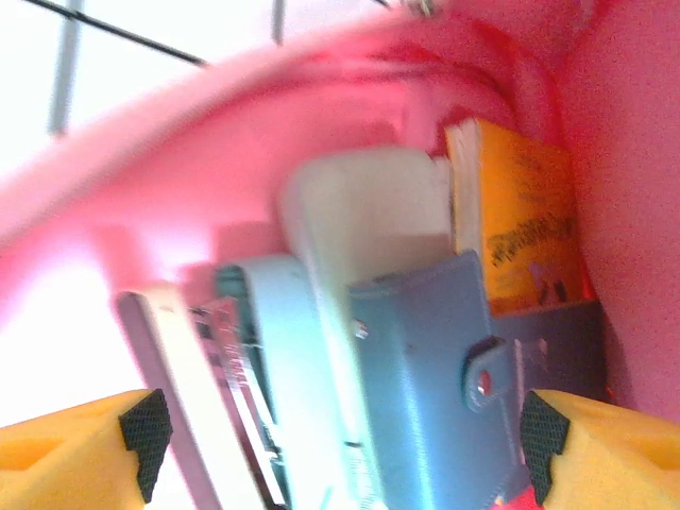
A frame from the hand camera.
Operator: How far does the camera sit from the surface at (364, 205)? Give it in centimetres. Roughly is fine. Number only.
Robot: 18
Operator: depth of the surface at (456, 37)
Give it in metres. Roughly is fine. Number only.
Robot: 0.24
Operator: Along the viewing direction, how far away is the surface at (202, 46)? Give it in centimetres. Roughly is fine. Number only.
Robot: 22
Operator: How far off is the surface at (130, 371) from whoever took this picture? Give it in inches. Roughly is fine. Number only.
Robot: 7
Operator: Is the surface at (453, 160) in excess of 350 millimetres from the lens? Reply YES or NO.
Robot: NO.
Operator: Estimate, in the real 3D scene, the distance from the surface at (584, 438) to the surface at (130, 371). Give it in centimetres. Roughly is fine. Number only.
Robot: 17
